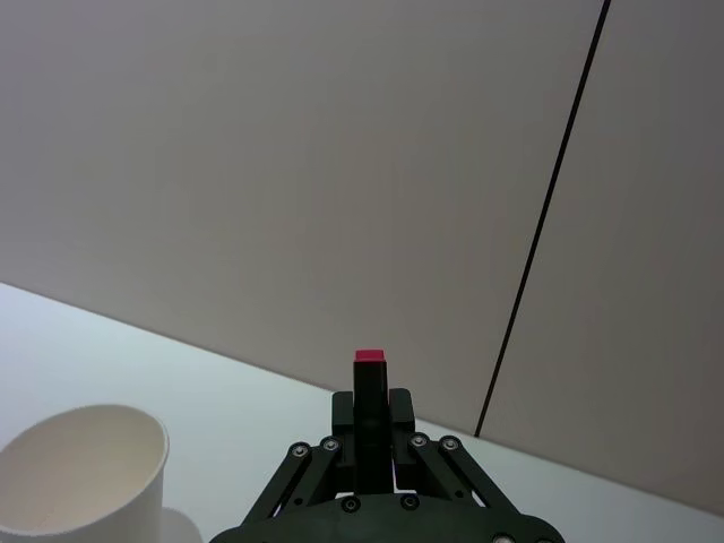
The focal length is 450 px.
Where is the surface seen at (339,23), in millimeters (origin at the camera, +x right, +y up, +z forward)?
(-16, 196, 349)

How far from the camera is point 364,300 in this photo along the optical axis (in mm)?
436

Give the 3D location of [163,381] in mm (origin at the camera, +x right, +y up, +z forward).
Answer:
(-208, -116, 469)

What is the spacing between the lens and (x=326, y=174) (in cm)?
39.9

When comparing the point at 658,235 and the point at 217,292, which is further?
the point at 217,292

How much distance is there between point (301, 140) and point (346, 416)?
29.9cm

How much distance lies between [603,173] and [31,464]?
423mm

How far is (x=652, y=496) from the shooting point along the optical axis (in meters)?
0.414

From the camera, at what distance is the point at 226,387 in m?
0.474

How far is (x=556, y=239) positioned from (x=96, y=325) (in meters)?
0.520

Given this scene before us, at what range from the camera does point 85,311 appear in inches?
22.01

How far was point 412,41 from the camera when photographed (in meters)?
0.338

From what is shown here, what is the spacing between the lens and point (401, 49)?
34.3cm

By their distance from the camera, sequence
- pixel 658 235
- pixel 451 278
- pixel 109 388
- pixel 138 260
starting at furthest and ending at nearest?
pixel 138 260 → pixel 109 388 → pixel 451 278 → pixel 658 235

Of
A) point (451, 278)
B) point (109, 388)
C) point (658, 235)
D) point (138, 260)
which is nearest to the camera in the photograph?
point (658, 235)

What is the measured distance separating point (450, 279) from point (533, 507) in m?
0.214

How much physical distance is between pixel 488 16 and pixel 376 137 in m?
0.120

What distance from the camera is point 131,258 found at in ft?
1.656

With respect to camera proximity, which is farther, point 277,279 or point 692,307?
point 277,279

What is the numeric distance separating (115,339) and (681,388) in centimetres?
57.5

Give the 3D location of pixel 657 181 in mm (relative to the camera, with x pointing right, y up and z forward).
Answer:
(215, 65, 319)

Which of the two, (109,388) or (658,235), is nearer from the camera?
(658,235)

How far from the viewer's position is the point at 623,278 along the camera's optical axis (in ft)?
1.153
